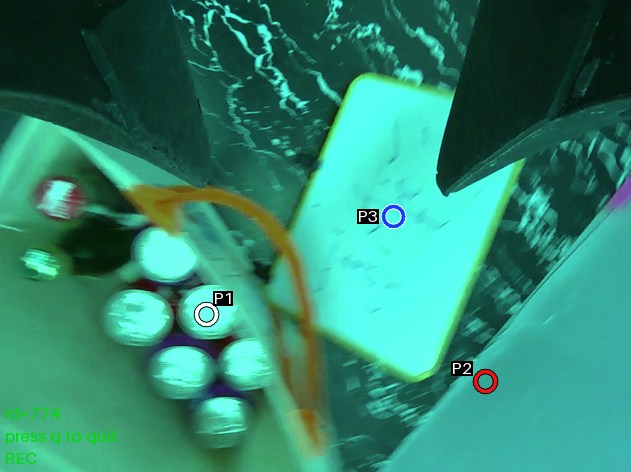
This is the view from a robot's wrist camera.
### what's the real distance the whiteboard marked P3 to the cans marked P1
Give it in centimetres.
They're about 22.0 cm apart.

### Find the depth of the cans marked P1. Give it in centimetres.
Roughly 37.0 cm.

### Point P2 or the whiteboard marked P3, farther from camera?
Probably point P2.

